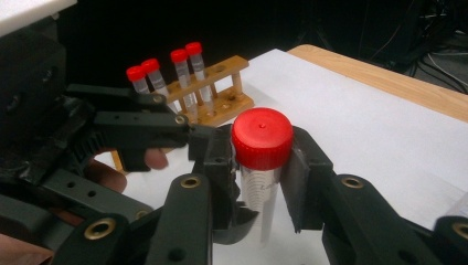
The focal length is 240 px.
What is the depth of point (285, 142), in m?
0.07
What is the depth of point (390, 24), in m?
1.30
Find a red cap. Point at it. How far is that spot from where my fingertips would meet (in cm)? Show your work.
Where the fingertips would meet: at (252, 145), depth ≈ 11.2 cm
Red cap: at (262, 127), depth ≈ 7.1 cm
Forward = object depth − fingertip depth = 7.1 − 11.2 = -4.1 cm
Right of the fingertips ≈ 0.0 cm
Down from the fingertips ≈ -0.8 cm
Straight-line distance = √(forward² + right² + down²) = √((-4.1)² + 0.0² + (-0.8)²) = 4.2 cm
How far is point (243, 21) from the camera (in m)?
1.27
